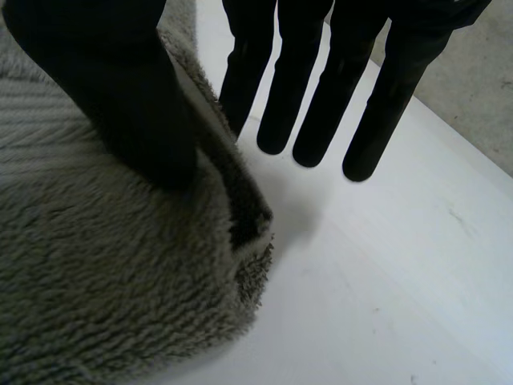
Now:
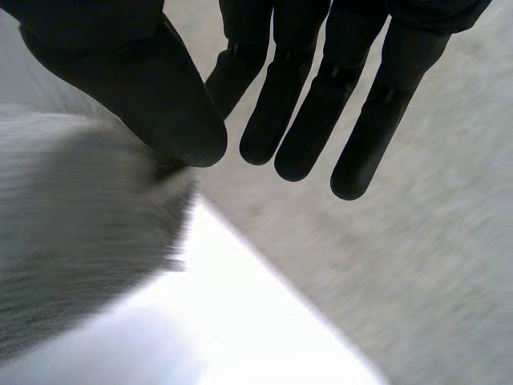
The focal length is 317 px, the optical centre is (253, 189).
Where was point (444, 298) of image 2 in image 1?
out of view
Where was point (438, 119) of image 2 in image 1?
out of view
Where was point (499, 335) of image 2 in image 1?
out of view
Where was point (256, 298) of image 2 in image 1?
[414, 117]
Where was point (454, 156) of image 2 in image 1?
out of view
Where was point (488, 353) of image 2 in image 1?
out of view
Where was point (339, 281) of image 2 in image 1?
[506, 103]
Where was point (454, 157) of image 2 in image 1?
out of view
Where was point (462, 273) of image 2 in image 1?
out of view
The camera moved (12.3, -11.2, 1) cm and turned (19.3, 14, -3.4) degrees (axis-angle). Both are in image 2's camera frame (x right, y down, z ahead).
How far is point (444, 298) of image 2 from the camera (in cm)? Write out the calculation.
In image 1: out of view, so can't triangulate
Estimated depth ≈ 59.6 cm
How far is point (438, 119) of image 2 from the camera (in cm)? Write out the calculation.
In image 1: out of view, so can't triangulate
Estimated depth ≈ 57.8 cm
